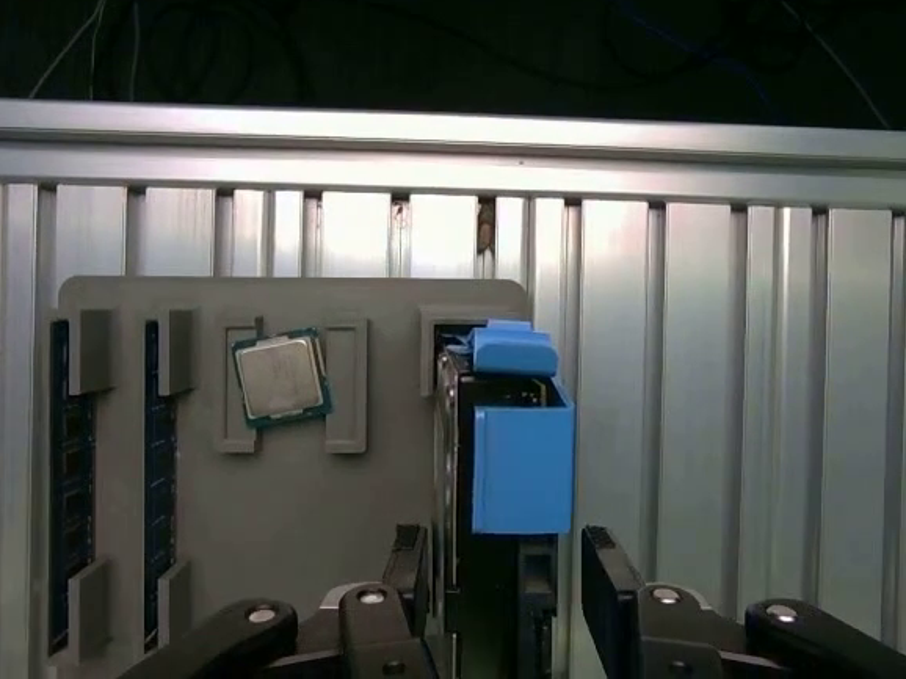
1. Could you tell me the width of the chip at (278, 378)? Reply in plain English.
The chip at (278, 378) is roughly 1.4 inches across.
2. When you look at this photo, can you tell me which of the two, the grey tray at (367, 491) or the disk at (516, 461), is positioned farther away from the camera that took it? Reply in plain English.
Of the two, the grey tray at (367, 491) and the disk at (516, 461), the farther is the grey tray.
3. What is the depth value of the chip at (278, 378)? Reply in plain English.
The range from the camera to the chip at (278, 378) is 10.4 inches.
